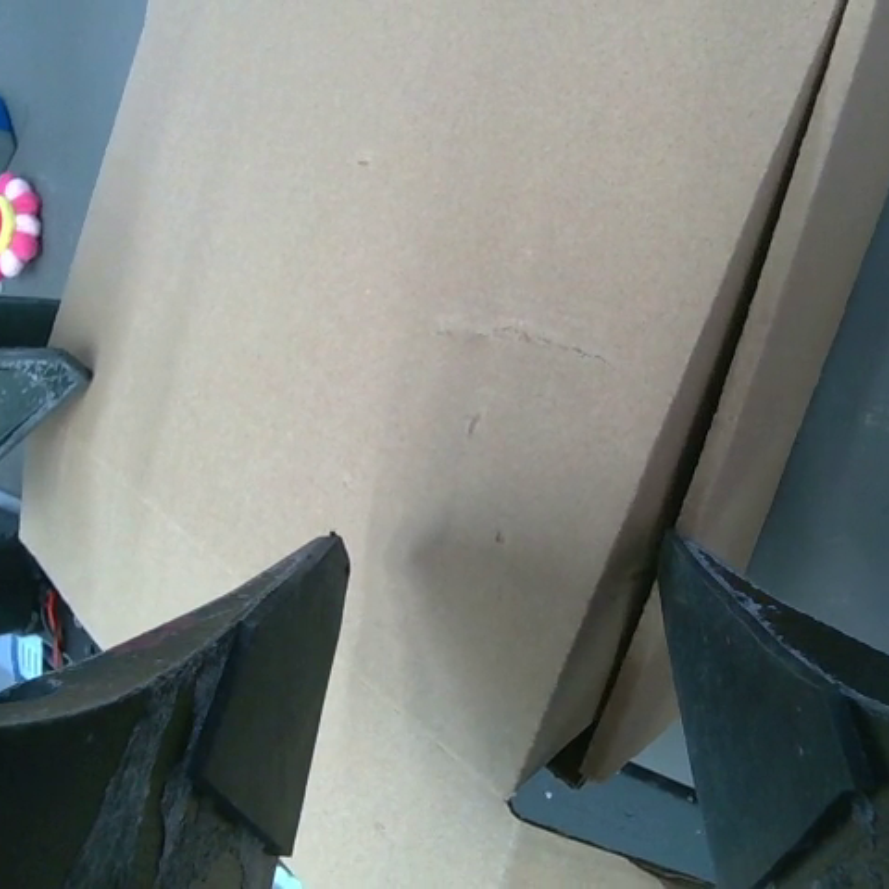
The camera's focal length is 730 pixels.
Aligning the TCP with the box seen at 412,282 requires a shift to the left.
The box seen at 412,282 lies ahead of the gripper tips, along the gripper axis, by 6 centimetres.
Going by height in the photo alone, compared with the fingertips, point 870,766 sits lower.
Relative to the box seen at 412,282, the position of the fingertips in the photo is lower.
